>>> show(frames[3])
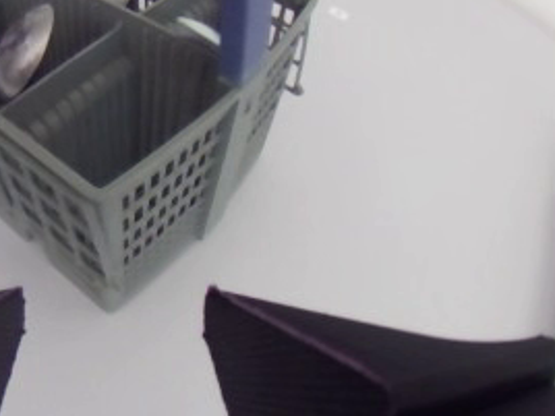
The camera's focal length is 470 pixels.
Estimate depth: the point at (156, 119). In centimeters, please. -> 20cm
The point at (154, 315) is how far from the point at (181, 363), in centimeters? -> 3cm
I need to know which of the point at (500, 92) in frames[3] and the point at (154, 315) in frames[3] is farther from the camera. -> The point at (500, 92) in frames[3]
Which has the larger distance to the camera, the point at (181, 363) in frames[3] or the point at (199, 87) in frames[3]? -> The point at (181, 363) in frames[3]
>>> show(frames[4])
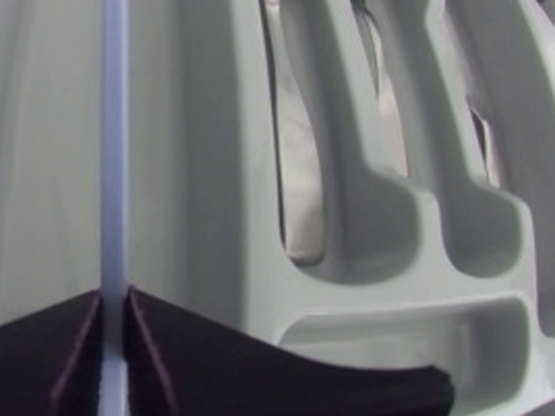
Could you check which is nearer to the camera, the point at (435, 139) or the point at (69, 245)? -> The point at (69, 245)
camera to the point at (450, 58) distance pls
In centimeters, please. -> 23cm
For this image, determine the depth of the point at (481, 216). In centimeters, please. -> 20cm
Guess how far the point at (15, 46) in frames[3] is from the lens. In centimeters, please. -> 12cm
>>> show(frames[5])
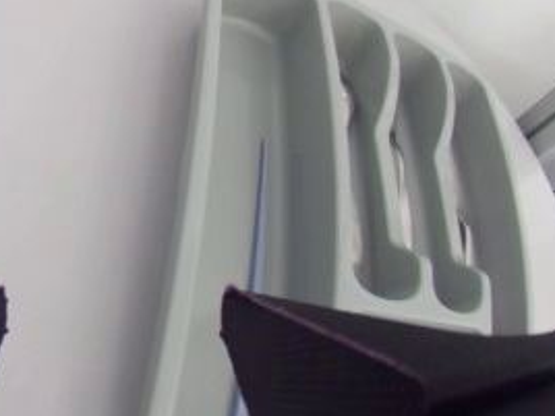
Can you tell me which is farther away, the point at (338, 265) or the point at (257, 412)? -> The point at (338, 265)
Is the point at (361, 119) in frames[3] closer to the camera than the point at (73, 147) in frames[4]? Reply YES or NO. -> NO
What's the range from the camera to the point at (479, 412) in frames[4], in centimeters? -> 16cm
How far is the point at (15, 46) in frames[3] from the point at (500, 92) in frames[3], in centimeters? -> 43cm
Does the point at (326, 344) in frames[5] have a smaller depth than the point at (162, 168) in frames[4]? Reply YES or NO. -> YES
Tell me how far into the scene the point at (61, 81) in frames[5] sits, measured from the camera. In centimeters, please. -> 25cm
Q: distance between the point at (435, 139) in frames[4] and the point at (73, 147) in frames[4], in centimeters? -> 17cm
